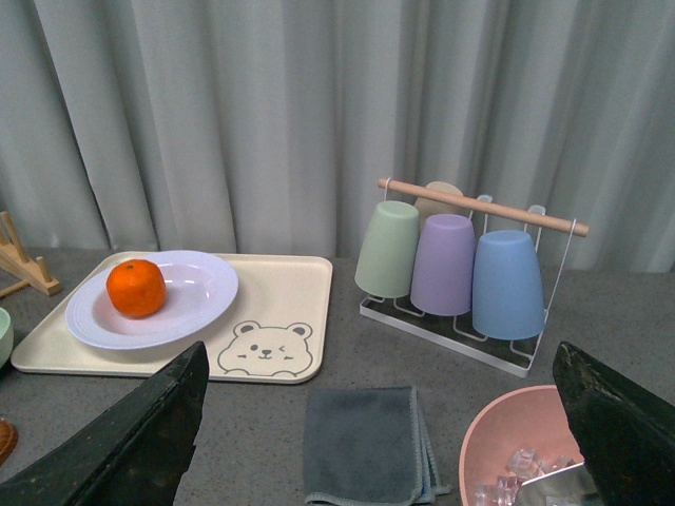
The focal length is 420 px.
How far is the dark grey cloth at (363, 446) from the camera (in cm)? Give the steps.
Physical size ≈ 12.3 cm
Opposite edges: (304, 448), (431, 445)
Apparent size = sqrt((431 - 304)^2 + (448 - 445)^2) = 127 px
Distance = focal length * physical size / apparent size = 420 * 12.3 / 127 = 40.7 cm
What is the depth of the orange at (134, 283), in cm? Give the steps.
Physical size ≈ 8.0 cm
Opposite edges: (125, 262), (148, 315)
Apparent size = sqrt((148 - 125)^2 + (315 - 262)^2) = 58 px
Distance = focal length * physical size / apparent size = 420 * 8.0 / 58 = 57.9 cm
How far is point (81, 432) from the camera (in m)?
0.07
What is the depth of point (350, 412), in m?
0.44
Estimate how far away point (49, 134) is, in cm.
64.7
